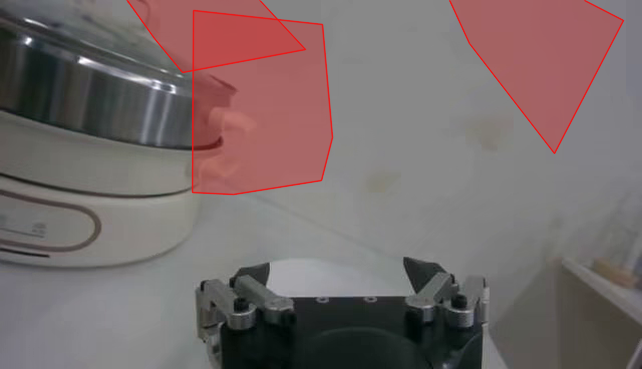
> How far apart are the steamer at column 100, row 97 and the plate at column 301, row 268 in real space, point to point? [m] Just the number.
0.32
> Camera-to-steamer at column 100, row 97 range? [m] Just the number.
0.29
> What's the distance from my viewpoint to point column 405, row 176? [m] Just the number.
0.68
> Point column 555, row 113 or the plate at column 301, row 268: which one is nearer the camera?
plate at column 301, row 268
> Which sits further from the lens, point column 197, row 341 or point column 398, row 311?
point column 197, row 341
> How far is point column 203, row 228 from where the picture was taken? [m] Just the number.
0.52
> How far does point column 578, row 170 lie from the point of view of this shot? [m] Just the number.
0.63
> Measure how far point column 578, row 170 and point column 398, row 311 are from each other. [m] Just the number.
0.67
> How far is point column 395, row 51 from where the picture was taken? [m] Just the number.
0.63
